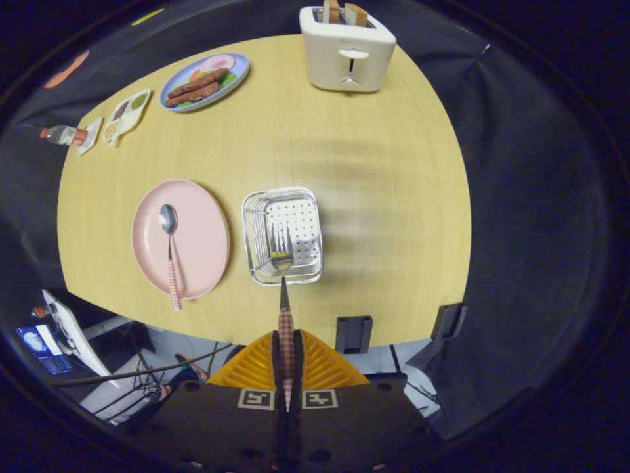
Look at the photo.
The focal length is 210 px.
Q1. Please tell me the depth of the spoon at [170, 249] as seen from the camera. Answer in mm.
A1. 289

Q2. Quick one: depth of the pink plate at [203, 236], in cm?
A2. 29.7

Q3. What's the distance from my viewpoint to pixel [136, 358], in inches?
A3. 42.5

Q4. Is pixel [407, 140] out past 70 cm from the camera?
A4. no

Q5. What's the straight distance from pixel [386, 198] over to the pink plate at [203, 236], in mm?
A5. 288

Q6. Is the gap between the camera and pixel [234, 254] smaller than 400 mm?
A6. yes

